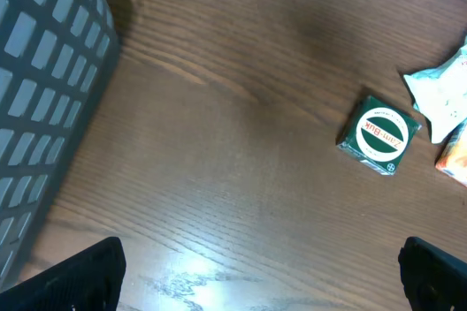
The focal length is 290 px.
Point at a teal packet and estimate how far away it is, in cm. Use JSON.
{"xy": [382, 129], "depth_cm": 29.7}
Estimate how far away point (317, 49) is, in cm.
32.7
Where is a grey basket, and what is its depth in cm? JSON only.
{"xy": [48, 49], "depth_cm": 19.7}
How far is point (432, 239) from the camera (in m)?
0.317
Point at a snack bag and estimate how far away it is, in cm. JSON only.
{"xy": [450, 88], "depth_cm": 30.1}
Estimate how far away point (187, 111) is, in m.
0.315
